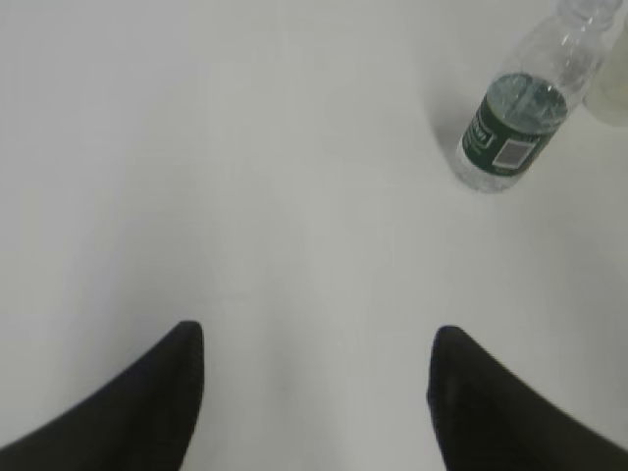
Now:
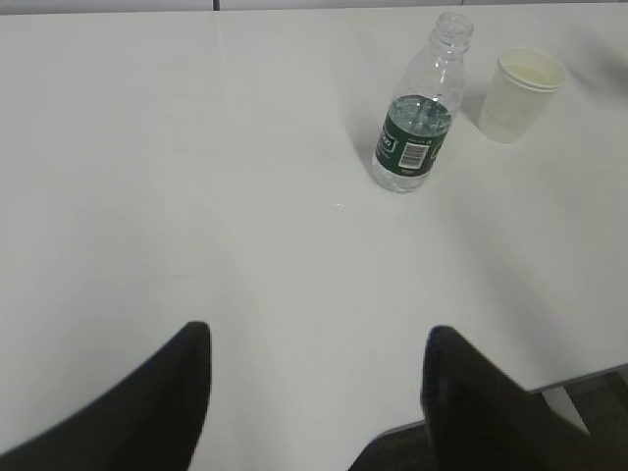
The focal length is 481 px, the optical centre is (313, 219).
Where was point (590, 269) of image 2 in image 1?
out of view
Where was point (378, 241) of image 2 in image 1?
[457, 252]
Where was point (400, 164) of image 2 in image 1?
[495, 162]
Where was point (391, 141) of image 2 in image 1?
[486, 135]
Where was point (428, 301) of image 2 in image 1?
[516, 333]
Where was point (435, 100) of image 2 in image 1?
[552, 89]
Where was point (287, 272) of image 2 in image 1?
[350, 287]
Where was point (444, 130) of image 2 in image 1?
[559, 125]
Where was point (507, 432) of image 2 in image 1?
on the gripper
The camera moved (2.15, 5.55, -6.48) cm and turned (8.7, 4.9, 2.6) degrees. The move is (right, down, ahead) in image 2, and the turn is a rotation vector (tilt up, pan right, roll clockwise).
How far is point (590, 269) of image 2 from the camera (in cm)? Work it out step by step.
Match in image 1: out of view, so can't triangulate
Depth ~ 43.4 cm
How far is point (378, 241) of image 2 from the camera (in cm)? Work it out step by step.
Match in image 1: (457, 252)
Lens distortion: small
Without the rotation = (457, 252) rotated by (-8.7, -4.9, -2.6) degrees = (419, 319)
Shift in y = 319 - 241 = 78 px
Pixels from centre = 319 - 219 = 100 px
Depth = (focal length * move down - pixels from centre * move ahead) / shift = (481 * 5.55 - 100 * (-6.48)) / 78 = (2669.55 - (-648)) / 78 = 3317.55 / 78 = 42.5 cm
